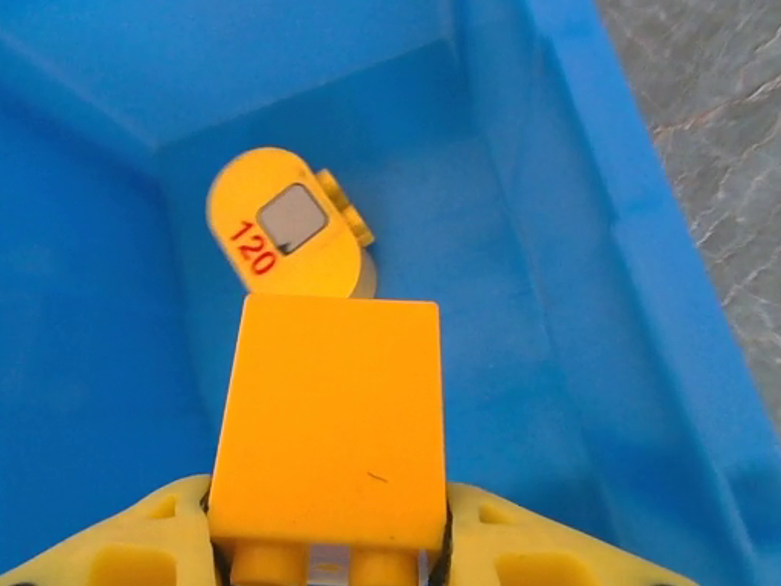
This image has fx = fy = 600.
the orange lego at pixel x=329, y=493 span across: 3.1 cm
closer to camera (the orange lego at pixel x=329, y=493 vs the blue bin): the orange lego
line length the orange lego at pixel x=329, y=493 to the blue bin at pixel x=52, y=94: 16.6 cm
